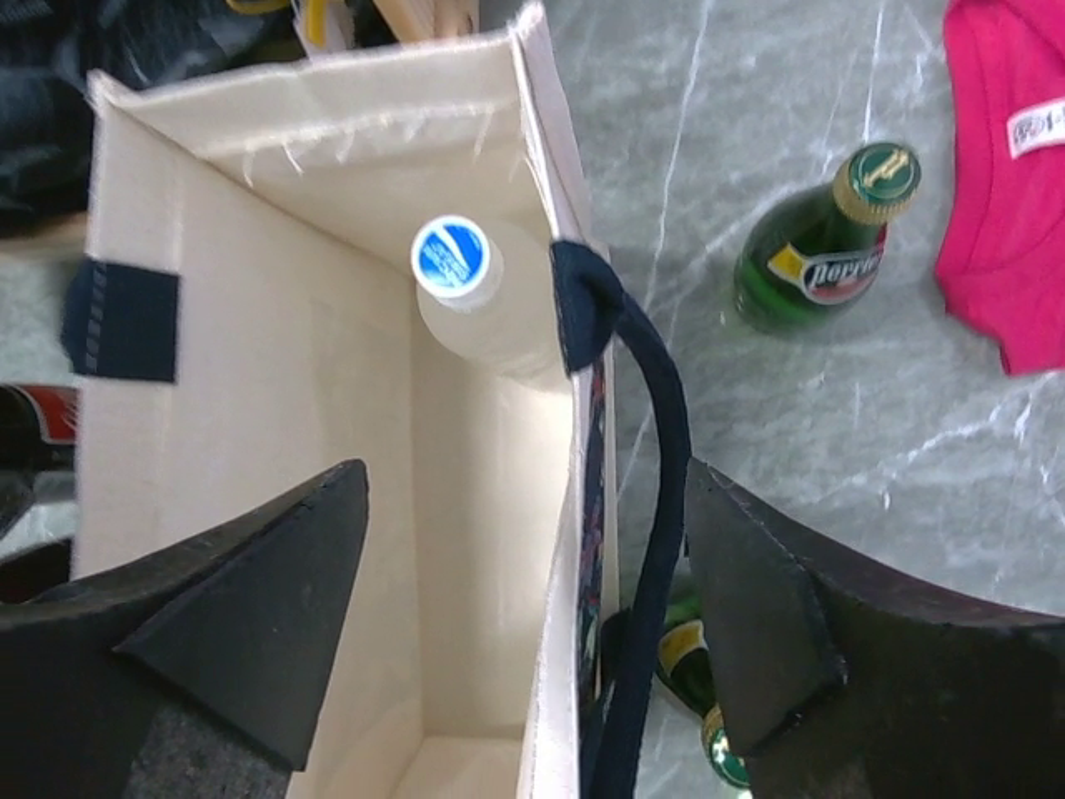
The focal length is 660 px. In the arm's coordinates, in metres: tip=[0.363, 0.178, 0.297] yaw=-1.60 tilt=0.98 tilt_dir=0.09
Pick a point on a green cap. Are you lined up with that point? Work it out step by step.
Green cap: pixel (874, 187)
Going straight down, the gripper lands at: (618, 464)
Offset right in the image: about 0.108 m
Offset up in the image: about 0.102 m
Image right, in the arm's axes = (cos(yaw), sin(yaw)) = (cos(-1.60), sin(-1.60)) = (-0.029, -1.000)
Image up, in the arm's axes = (-sin(yaw), cos(yaw)) = (1.000, -0.029)
Move = offset right * image right + offset up * image up = 0.108 * (-0.029, -1.000) + 0.102 * (1.000, -0.029) = (0.099, -0.111) m
New position = tip + move = (0.363, 0.178) + (0.099, -0.111) = (0.462, 0.067) m
Distance to move = sqrt(0.099^2 + (-0.111)^2) = 0.149 m
Lined up (within 0.02 m)? 0.149 >= 0.02, so no
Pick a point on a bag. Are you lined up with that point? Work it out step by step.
Bag: pixel (250, 342)
Going straight down, the gripper lands at: (618, 464)
Offset right in the image: about -0.131 m
Offset up in the image: about 0.051 m
Image right, in the arm's axes = (cos(yaw), sin(yaw)) = (cos(-1.60), sin(-1.60)) = (-0.029, -1.000)
Image up, in the arm's axes = (-sin(yaw), cos(yaw)) = (1.000, -0.029)
Move = offset right * image right + offset up * image up = -0.131 * (-0.029, -1.000) + 0.051 * (1.000, -0.029) = (0.055, 0.130) m
New position = tip + move = (0.363, 0.178) + (0.055, 0.130) = (0.418, 0.308) m
Distance to move = sqrt(0.055^2 + 0.130^2) = 0.141 m
Lined up (within 0.02 m)? 0.141 >= 0.02, so no
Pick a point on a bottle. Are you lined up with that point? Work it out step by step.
Bottle: pixel (811, 257)
Going straight down, the gripper lands at: (618, 464)
Offset right in the image: about 0.098 m
Offset up in the image: about 0.094 m
Image right, in the arm's axes = (cos(yaw), sin(yaw)) = (cos(-1.60), sin(-1.60)) = (-0.029, -1.000)
Image up, in the arm's axes = (-sin(yaw), cos(yaw)) = (1.000, -0.029)
Move = offset right * image right + offset up * image up = 0.098 * (-0.029, -1.000) + 0.094 * (1.000, -0.029) = (0.091, -0.101) m
New position = tip + move = (0.363, 0.178) + (0.091, -0.101) = (0.454, 0.077) m
Distance to move = sqrt(0.091^2 + (-0.101)^2) = 0.136 m
Lined up (within 0.02 m)? 0.136 >= 0.02, so no
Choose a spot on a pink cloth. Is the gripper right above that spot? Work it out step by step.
Pink cloth: pixel (1000, 267)
Going straight down, the gripper lands at: (618, 464)
Offset right in the image: about 0.231 m
Offset up in the image: about 0.117 m
Image right, in the arm's axes = (cos(yaw), sin(yaw)) = (cos(-1.60), sin(-1.60)) = (-0.029, -1.000)
Image up, in the arm's axes = (-sin(yaw), cos(yaw)) = (1.000, -0.029)
Move = offset right * image right + offset up * image up = 0.231 * (-0.029, -1.000) + 0.117 * (1.000, -0.029) = (0.110, -0.234) m
New position = tip + move = (0.363, 0.178) + (0.110, -0.234) = (0.473, -0.056) m
Distance to move = sqrt(0.110^2 + (-0.234)^2) = 0.259 m
Lined up (within 0.02 m)? 0.259 >= 0.02, so no
